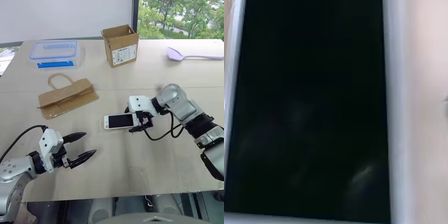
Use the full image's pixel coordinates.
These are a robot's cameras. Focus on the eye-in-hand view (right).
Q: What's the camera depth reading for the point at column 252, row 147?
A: 140 millimetres.
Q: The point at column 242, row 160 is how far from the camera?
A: 138 millimetres.
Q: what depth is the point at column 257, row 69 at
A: 146 millimetres.
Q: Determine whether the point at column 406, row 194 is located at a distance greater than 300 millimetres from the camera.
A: No.
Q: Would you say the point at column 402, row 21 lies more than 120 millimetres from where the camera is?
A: Yes.
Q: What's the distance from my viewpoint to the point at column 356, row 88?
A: 153 millimetres.
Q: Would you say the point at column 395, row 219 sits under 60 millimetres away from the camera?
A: No.
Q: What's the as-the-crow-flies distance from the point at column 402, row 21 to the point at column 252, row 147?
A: 73 millimetres.
